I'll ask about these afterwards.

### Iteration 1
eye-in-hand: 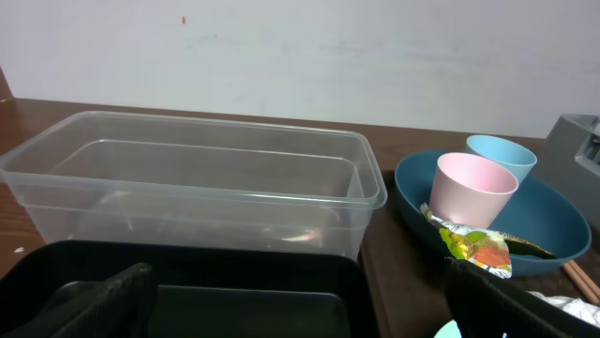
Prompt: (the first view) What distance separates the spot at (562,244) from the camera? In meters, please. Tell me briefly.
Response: Its depth is about 0.307 m.

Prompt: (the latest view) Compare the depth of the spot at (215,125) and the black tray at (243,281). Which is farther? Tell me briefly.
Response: The spot at (215,125), I'd say.


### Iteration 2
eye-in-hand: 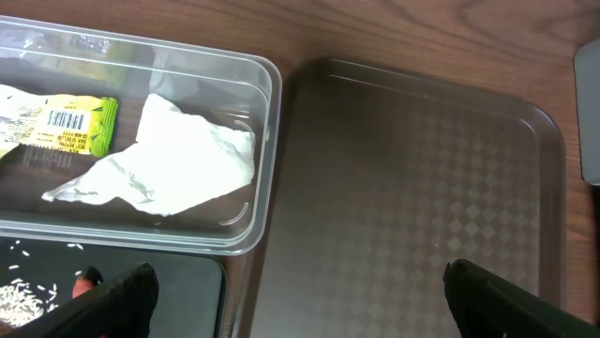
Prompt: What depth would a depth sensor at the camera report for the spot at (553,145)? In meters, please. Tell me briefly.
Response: 0.319 m from the camera.

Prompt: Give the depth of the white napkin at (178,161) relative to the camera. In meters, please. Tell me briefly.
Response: That's 0.267 m.

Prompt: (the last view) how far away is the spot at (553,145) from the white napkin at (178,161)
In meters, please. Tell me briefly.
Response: I get 0.379 m.

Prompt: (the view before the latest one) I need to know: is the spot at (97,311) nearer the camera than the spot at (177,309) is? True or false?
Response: true

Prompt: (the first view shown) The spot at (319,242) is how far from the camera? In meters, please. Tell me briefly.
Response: Its depth is about 0.270 m.

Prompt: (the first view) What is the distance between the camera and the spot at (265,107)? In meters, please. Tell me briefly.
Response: Around 0.600 m.

